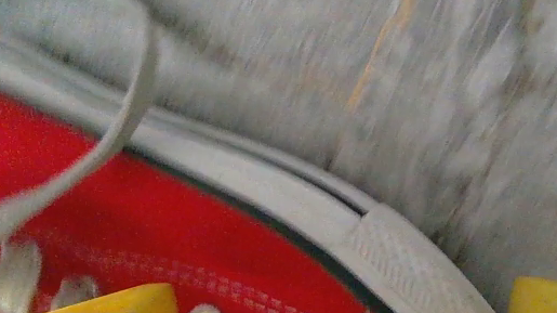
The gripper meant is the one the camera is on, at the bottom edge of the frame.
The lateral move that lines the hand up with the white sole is 0.5 in right.
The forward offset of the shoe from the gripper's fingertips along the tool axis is 0.6 in.
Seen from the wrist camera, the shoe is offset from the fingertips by 0.6 in left.
